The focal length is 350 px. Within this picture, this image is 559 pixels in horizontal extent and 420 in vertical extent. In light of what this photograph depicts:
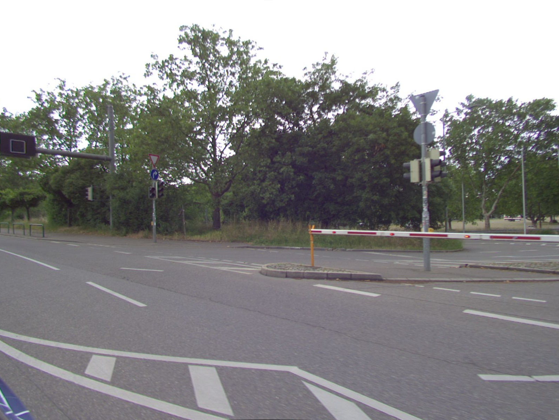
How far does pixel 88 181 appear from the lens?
84.9ft

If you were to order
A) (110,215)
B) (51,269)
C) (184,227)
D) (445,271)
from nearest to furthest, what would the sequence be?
(445,271)
(51,269)
(184,227)
(110,215)

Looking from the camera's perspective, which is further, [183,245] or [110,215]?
[110,215]

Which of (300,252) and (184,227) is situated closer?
(300,252)

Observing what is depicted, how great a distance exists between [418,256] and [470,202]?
3040cm

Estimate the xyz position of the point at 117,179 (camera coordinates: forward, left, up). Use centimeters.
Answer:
(2428, 1145, 209)

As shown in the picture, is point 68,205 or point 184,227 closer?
point 184,227

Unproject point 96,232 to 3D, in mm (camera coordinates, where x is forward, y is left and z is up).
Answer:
(25408, 13538, -1654)

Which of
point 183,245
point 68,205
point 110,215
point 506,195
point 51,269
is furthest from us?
point 506,195

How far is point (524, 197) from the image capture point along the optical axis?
120 feet

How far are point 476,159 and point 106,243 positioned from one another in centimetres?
3430

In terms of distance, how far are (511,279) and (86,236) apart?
1002 inches

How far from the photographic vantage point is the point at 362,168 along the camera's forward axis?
18124 mm

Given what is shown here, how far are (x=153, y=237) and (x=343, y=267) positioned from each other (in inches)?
550

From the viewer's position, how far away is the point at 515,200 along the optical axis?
1426 inches

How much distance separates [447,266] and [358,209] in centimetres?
857

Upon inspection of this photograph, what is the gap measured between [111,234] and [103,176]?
5.06 metres

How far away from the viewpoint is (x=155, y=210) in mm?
21449

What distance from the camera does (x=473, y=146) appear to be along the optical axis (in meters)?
41.8

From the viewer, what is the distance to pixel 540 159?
1330 inches

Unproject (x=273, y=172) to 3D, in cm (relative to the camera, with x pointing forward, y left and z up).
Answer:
(1978, 34, 207)

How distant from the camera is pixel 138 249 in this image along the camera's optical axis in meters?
16.5

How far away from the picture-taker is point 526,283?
7.99m
